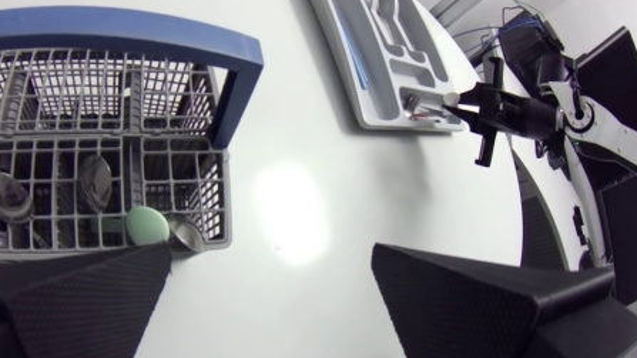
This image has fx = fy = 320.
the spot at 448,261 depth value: 8cm.
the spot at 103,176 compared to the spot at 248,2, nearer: The spot at 103,176.
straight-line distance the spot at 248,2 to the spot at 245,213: 33cm.
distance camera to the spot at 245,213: 33cm.
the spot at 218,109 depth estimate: 17cm.
